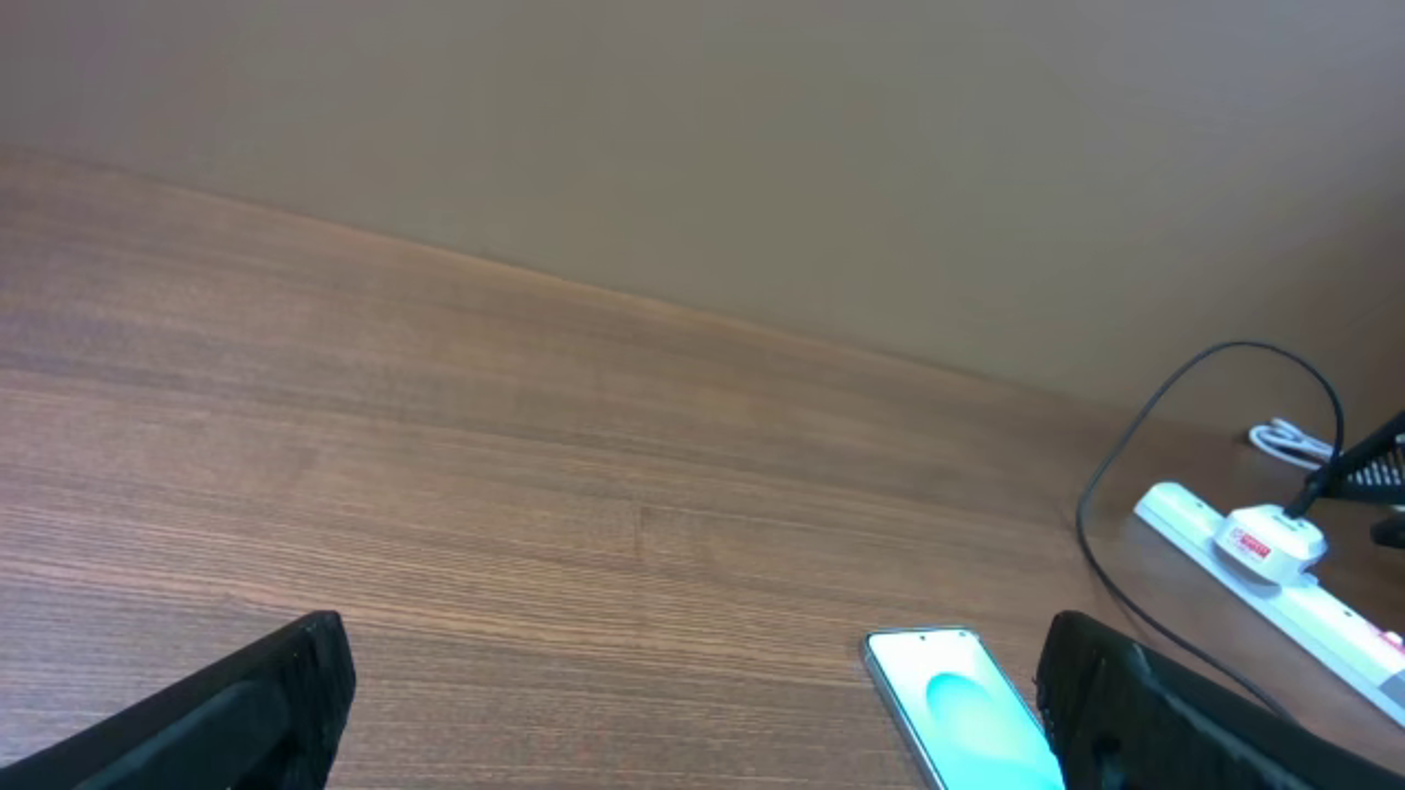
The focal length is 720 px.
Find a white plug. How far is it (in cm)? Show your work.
Location: (1276, 545)
Endpoints: (1251, 569), (1285, 518)
Apparent span = sqrt((1285 - 1251)**2 + (569 - 518)**2) = 61 px
Physical span ~ 4.2 cm
Distance from the camera = focal length * physical span / apparent span = 720 * 4.2 / 61 = 49.6 cm
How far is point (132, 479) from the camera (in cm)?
29.9
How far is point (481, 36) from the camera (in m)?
0.503
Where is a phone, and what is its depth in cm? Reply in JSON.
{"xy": [969, 725], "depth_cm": 31.4}
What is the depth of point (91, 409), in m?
0.325
